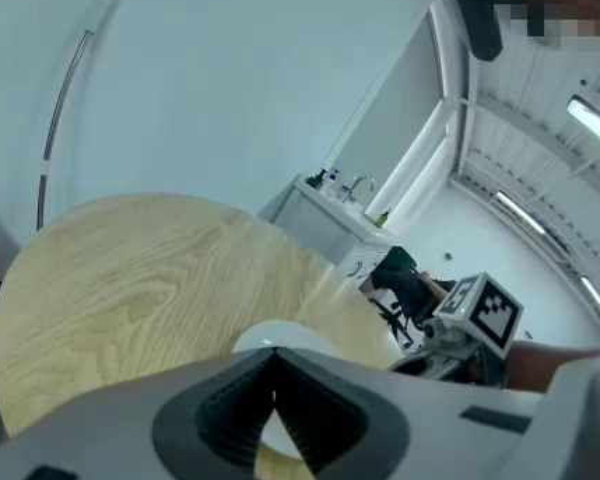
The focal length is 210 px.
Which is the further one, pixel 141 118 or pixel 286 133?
pixel 286 133

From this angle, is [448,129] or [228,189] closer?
[228,189]

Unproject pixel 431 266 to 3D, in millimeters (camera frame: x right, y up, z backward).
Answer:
(2903, -558, -4334)

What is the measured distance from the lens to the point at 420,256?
4.426 meters

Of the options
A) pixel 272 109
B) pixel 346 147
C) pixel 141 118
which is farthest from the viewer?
pixel 346 147

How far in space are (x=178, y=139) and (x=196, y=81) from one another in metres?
0.190

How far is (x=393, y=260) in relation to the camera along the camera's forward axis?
199.9 centimetres

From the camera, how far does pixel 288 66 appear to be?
0.659 metres

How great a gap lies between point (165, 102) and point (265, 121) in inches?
14.70

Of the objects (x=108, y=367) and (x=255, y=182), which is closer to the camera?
(x=108, y=367)

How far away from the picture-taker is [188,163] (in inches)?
25.92

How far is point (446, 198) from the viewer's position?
4096 millimetres

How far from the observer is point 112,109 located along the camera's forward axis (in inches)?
15.53

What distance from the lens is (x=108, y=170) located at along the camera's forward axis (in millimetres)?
478

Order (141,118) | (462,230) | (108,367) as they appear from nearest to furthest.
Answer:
1. (108,367)
2. (141,118)
3. (462,230)

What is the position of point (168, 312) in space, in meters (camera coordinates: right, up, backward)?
(-0.160, -0.089, -0.221)

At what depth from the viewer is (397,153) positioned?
73.77 inches

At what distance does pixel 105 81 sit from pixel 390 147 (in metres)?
1.906

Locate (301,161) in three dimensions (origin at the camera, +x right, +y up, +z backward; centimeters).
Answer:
(1.1, 39.4, -103.3)

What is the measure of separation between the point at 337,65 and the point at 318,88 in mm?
146

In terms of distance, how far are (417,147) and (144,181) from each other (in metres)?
2.428

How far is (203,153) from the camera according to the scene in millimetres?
676

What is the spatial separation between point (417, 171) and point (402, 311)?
1643 millimetres
